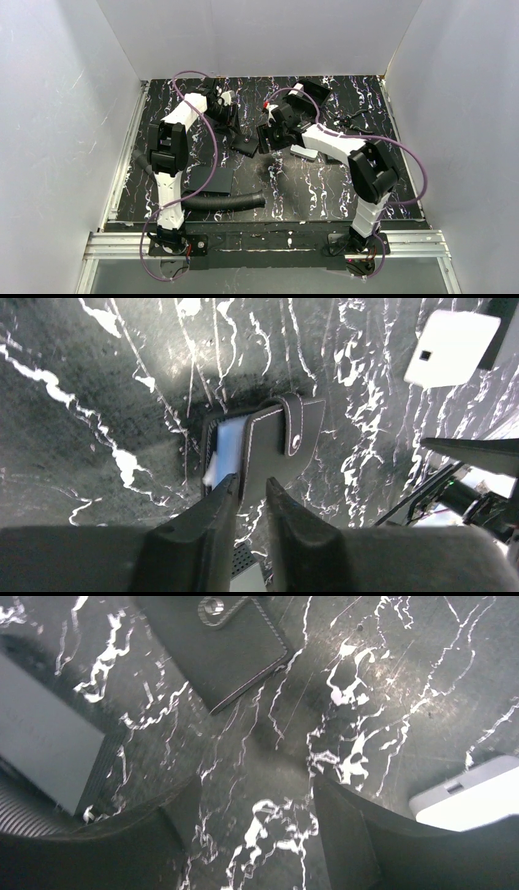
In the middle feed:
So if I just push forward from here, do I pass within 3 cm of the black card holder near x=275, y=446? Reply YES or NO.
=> YES
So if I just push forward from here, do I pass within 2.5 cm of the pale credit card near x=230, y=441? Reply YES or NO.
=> YES
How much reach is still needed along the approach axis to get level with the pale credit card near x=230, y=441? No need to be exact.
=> 0.02 m
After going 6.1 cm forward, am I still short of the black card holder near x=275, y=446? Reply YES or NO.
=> NO
